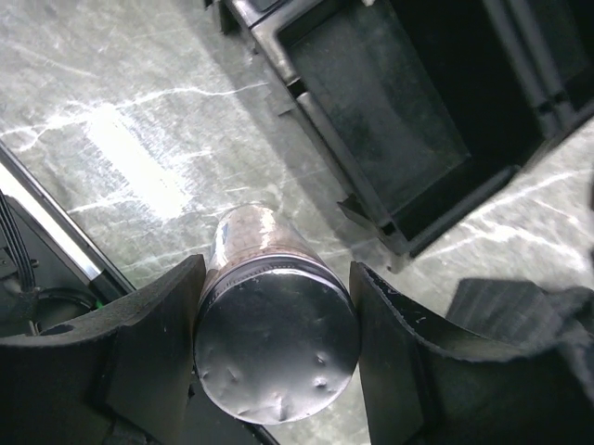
The distance between the camera and the surface at (406, 112) comes out to 0.27 meters.
Taking the surface at (504, 19) as the reference, the surface at (111, 44) is farther away by 0.05 meters.
As the crow flies, the surface at (22, 120) to the surface at (504, 19) is 0.29 meters.
By my estimate, the surface at (565, 114) is 0.21 meters from the camera.
The surface at (192, 216) has a depth from the camera of 0.26 meters.
The z-distance from the camera to the surface at (306, 161) is 0.27 meters.
